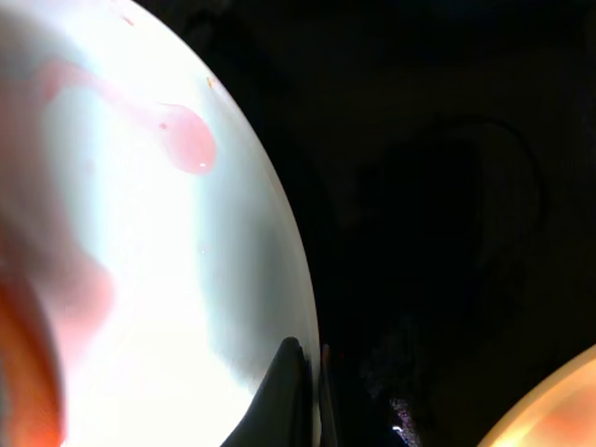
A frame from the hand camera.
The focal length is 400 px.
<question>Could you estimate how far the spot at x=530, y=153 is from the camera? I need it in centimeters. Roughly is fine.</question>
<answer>9 cm</answer>
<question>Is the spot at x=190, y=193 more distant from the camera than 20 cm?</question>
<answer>no</answer>
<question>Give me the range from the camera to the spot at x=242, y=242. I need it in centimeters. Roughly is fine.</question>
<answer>11 cm</answer>
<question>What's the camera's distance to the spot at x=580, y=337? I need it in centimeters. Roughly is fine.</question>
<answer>9 cm</answer>
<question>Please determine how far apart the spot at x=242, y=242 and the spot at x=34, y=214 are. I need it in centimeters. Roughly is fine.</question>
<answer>7 cm</answer>
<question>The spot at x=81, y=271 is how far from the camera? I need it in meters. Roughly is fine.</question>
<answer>0.12 m</answer>
